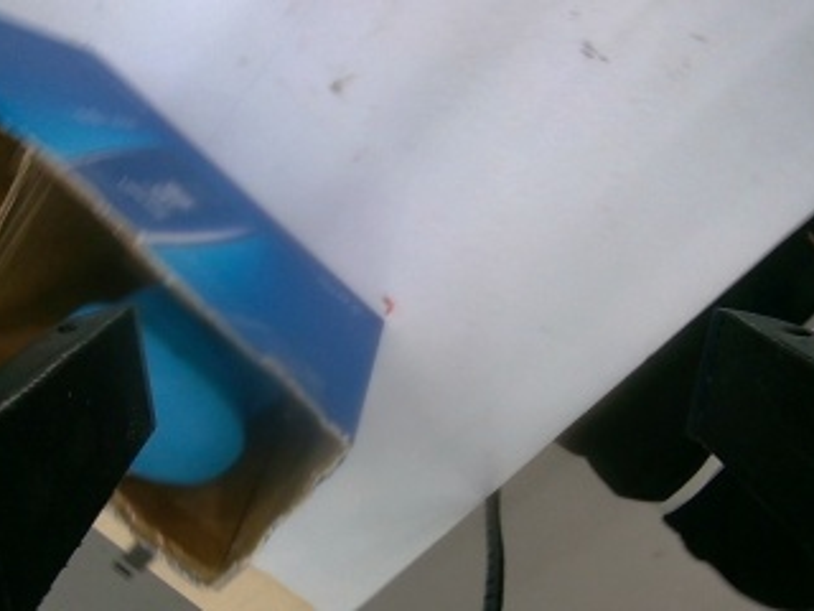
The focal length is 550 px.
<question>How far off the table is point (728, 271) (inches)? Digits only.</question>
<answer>0.0</answer>
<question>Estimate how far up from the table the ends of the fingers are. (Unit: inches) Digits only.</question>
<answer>9.4</answer>
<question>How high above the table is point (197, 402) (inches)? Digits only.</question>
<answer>6.4</answer>
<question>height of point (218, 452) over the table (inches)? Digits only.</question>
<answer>6.3</answer>
